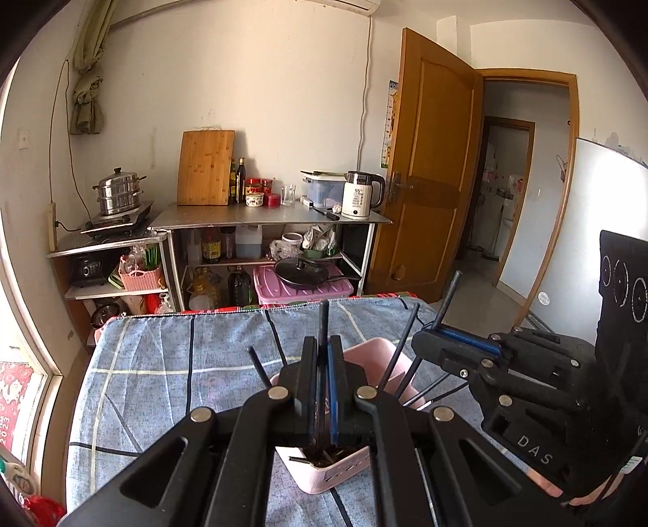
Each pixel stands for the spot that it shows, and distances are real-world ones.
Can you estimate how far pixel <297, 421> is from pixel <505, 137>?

About 144.7 inches.

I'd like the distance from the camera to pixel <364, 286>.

62.8 inches or so.

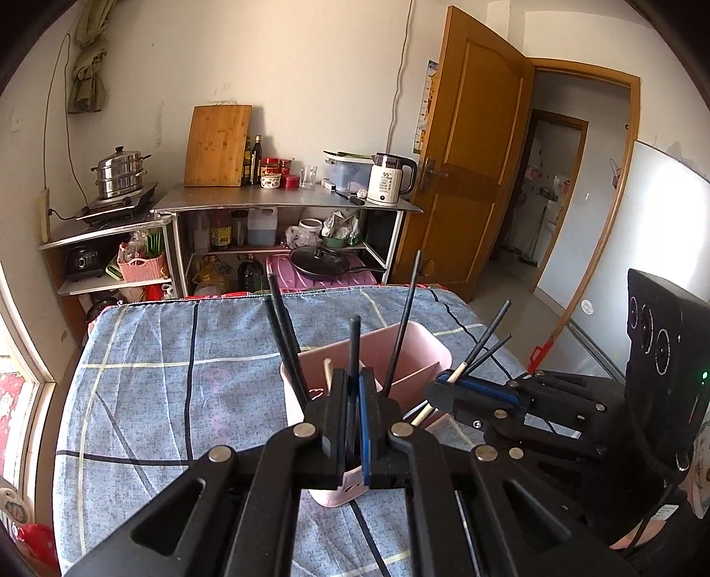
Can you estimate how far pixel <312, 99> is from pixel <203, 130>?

About 23.2 inches.

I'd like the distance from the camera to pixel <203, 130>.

39.3 inches or so.

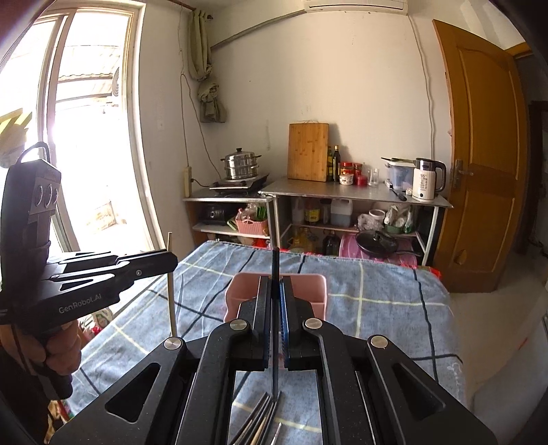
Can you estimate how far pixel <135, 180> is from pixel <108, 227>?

About 114.0 inches.

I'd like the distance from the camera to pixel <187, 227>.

63.1 inches or so.

